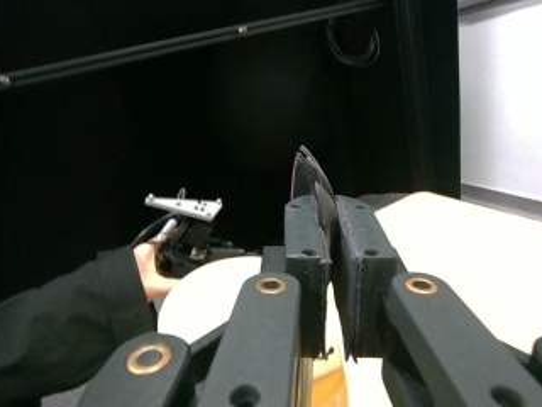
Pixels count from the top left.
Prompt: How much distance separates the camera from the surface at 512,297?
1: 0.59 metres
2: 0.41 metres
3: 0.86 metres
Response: 2

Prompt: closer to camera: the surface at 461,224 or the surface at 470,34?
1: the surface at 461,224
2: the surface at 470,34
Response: 1

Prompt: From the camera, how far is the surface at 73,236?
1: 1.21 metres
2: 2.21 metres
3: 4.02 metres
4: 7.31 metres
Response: 1

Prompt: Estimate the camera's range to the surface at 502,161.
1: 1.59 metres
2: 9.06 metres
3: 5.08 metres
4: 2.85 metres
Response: 1

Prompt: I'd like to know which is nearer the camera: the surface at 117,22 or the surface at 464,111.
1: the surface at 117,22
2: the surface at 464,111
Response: 1

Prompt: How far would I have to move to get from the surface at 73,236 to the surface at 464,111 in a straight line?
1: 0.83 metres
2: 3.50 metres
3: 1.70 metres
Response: 3

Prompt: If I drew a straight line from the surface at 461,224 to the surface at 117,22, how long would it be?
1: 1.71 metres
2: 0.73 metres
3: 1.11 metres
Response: 3

